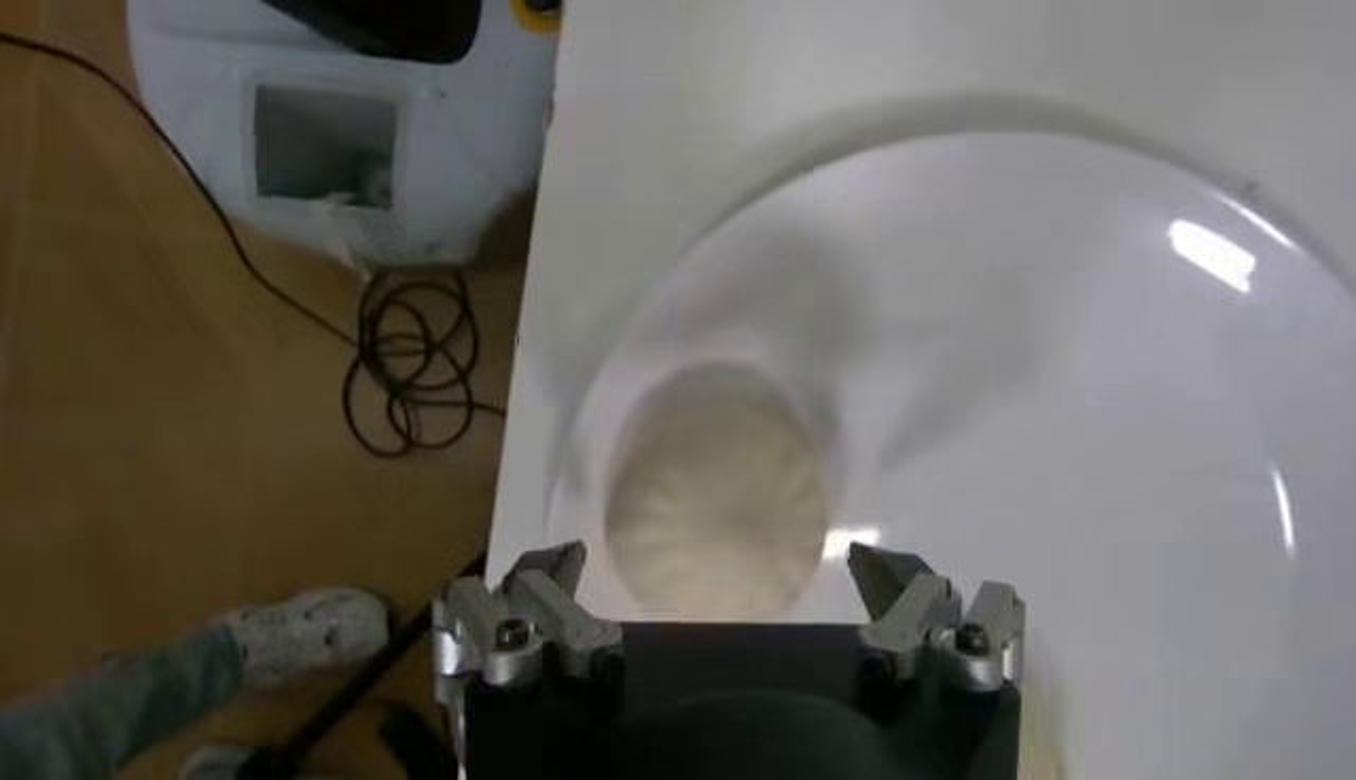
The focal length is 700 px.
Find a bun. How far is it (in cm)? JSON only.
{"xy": [717, 492], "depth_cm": 23.4}
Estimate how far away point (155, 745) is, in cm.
88.4
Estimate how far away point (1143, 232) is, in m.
0.249
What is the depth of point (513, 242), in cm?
105.6
